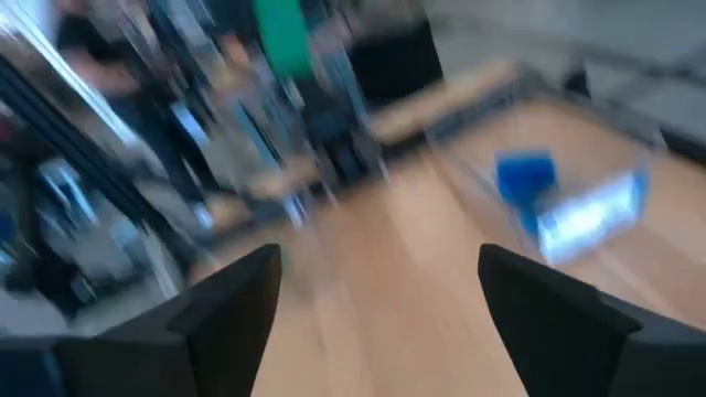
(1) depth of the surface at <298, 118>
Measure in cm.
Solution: 60.2 centimetres
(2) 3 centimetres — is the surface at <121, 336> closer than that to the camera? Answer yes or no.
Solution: no
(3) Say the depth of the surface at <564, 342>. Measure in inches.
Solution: 2.8 inches
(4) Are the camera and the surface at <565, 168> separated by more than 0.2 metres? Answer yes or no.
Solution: yes
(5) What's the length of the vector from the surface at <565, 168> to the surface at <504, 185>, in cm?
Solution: 8.9 centimetres
